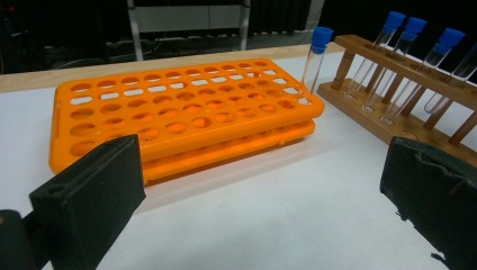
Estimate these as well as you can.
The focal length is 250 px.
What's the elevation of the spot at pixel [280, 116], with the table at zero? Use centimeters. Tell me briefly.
It's 4.7 centimeters up.
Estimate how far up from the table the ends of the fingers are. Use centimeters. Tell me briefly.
The tips are 10.1 centimeters up.
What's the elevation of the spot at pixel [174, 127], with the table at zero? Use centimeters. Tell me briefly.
It's 4.6 centimeters up.
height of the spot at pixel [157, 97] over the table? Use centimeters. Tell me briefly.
Its height is 4.7 centimeters.
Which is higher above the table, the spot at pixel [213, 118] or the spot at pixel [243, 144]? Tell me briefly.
It's the spot at pixel [213, 118].
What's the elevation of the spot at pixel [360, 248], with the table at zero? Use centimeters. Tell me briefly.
Its height is 0.0 centimeters.
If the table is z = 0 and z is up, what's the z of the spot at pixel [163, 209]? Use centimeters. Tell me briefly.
Its height is 0.0 centimeters.
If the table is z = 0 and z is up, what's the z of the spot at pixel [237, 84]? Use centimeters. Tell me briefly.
Its height is 4.8 centimeters.
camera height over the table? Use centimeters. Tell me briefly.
The camera is at 17.9 centimeters.
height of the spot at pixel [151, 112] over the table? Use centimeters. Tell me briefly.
It's 4.8 centimeters up.
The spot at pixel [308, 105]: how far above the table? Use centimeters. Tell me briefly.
Its height is 4.8 centimeters.
